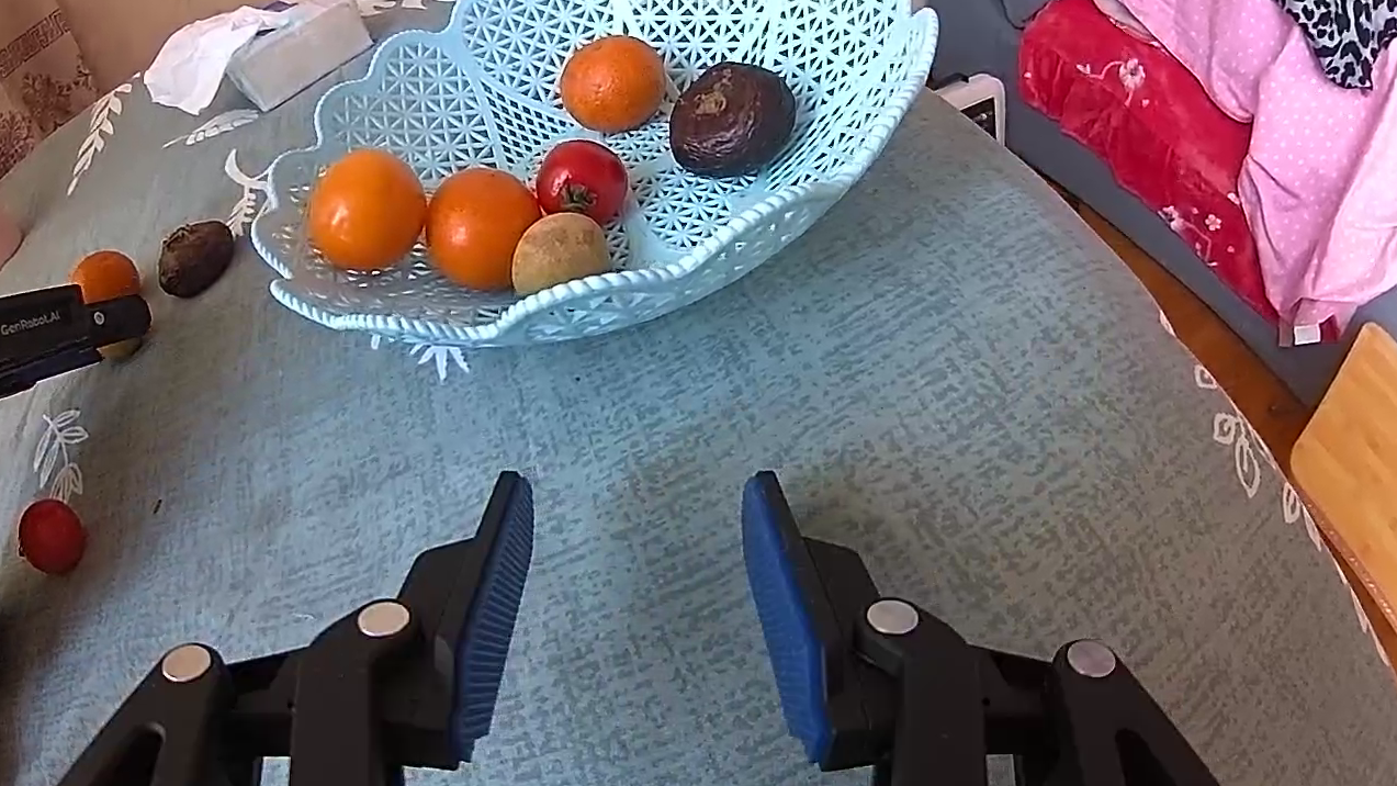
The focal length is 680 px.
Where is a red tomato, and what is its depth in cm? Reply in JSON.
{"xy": [581, 176], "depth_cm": 20.0}
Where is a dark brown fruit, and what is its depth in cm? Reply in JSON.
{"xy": [733, 121], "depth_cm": 19.7}
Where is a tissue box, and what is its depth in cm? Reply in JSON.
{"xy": [324, 32], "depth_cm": 38.1}
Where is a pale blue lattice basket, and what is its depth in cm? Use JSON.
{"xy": [459, 97], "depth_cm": 26.4}
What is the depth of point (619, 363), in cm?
17.6
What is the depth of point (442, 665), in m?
0.072
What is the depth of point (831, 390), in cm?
15.0
